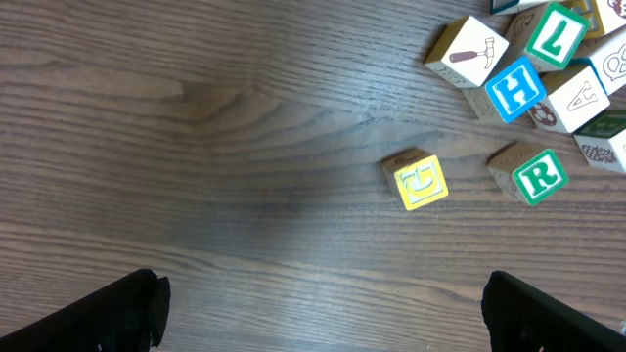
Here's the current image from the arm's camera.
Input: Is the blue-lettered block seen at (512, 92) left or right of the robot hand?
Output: Right.
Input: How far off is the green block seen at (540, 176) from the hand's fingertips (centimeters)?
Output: 19.2 cm.
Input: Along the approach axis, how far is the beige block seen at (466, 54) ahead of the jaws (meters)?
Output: 0.131 m.
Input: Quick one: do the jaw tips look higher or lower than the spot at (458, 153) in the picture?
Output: Lower.
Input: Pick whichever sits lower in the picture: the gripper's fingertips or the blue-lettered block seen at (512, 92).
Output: The gripper's fingertips.
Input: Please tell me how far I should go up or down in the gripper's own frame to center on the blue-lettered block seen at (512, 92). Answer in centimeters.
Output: 3.3 cm up.
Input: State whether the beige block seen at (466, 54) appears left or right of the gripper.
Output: Right.
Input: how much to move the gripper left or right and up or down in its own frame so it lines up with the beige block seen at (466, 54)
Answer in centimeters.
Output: 9.2 cm right, then 5.5 cm up.
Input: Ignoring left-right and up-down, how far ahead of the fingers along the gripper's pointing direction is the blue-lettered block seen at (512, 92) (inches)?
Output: 5.0 in.
